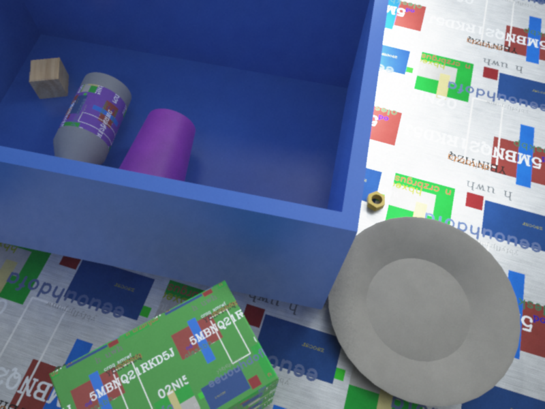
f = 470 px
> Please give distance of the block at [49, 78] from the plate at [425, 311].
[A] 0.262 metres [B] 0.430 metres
B
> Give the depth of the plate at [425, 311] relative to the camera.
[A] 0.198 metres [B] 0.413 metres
B
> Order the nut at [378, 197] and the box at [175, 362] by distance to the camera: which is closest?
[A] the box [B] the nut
A
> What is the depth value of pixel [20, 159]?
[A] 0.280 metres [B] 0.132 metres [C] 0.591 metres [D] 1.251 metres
A
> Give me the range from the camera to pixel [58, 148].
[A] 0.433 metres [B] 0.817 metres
A
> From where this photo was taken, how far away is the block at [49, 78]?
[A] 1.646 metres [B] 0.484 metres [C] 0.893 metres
B
